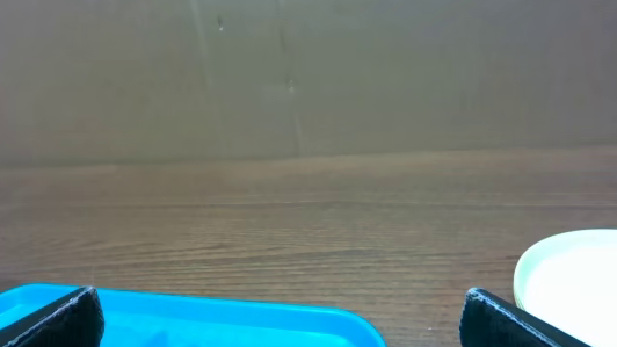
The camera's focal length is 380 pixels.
What's the spacing between the jaw tips and the blue tray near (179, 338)?
Options: 5.6 inches | 10.8 inches | 2.9 inches
10.8 inches
